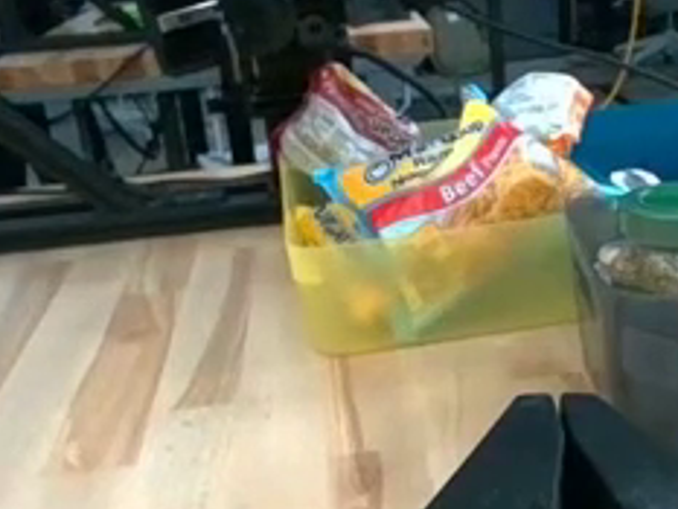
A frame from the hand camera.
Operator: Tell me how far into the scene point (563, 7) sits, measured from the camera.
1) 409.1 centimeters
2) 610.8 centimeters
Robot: 1)
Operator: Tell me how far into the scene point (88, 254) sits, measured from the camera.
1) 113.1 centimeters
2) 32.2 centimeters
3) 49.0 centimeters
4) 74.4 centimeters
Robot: 4)
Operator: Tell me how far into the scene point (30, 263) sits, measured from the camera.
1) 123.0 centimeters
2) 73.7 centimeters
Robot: 2)
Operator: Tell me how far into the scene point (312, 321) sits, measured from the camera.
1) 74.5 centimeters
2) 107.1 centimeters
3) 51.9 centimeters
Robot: 3)
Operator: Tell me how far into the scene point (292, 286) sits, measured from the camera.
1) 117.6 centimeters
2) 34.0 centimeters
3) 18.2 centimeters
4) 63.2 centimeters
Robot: 4)
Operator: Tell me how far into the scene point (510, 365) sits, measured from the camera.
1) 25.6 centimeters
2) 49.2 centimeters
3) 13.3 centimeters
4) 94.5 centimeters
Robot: 2)
